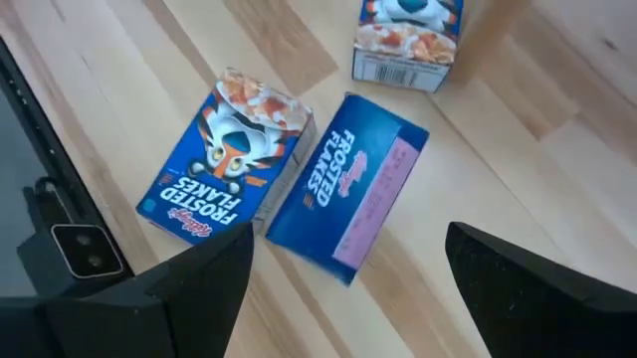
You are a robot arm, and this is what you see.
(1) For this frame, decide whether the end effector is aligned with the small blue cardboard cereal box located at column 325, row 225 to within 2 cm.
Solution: yes
